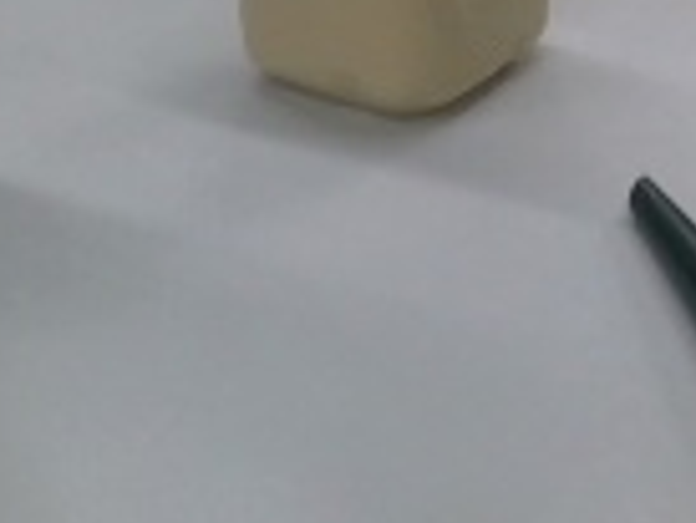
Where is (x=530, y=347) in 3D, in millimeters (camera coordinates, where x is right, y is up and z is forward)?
(40, -19, 244)

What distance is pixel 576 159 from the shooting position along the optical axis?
310 mm

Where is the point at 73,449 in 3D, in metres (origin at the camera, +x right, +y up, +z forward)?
(-0.056, -0.038, 0.224)

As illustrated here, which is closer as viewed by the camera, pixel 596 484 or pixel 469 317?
pixel 596 484

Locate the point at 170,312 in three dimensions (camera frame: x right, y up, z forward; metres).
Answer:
(-0.043, -0.012, 0.262)

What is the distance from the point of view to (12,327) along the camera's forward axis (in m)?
0.26

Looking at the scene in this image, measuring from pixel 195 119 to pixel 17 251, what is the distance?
81mm

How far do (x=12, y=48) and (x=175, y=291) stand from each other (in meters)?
0.18

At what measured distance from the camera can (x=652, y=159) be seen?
1.010 ft

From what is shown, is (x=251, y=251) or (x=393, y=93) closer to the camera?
(x=251, y=251)

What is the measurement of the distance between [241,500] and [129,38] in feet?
0.79

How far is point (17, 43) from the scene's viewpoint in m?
0.41

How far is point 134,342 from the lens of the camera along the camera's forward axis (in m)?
0.25

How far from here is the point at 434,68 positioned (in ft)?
1.06

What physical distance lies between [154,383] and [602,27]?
222 millimetres

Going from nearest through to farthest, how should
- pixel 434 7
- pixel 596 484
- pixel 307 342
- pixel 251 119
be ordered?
pixel 596 484 < pixel 307 342 < pixel 434 7 < pixel 251 119

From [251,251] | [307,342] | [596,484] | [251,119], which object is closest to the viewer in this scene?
[596,484]

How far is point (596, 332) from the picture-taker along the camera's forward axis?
24.8 cm

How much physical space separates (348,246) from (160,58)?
14.2 cm

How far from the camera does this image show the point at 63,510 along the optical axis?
0.21m

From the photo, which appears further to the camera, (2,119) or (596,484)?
(2,119)

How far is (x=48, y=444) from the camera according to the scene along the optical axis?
0.23 m
